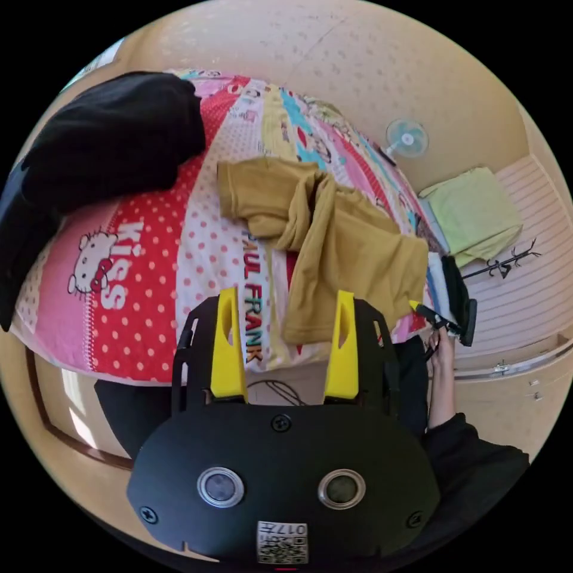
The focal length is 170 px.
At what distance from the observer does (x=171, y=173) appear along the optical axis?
0.614 feet

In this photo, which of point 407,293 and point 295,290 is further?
point 407,293

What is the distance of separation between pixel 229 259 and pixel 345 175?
23.67 inches

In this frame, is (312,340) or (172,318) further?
(312,340)

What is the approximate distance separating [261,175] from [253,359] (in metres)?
0.304

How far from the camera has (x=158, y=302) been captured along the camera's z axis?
16.7 centimetres

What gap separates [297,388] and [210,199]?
1.050 metres

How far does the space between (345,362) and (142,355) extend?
21.6cm

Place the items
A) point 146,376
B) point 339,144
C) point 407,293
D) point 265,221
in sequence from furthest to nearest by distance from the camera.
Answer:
1. point 339,144
2. point 407,293
3. point 265,221
4. point 146,376

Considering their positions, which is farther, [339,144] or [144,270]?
[339,144]

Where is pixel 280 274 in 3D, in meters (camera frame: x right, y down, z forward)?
(-0.011, -0.027, 0.255)

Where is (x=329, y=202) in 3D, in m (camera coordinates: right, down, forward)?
(0.063, -0.136, 0.230)

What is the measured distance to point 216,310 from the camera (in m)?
0.095

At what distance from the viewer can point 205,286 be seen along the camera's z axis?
0.196 meters

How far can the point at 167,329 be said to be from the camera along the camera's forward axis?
6.61 inches

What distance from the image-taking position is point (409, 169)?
4.398ft

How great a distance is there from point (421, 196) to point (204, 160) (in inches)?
105.58

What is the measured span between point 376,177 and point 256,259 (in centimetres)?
88.8

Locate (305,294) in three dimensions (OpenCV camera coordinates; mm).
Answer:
(25, 3, 252)

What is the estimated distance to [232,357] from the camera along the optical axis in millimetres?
73

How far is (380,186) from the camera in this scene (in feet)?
2.199

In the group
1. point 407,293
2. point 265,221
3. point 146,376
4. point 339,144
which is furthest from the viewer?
point 339,144

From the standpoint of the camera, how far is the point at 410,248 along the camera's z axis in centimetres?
39.1
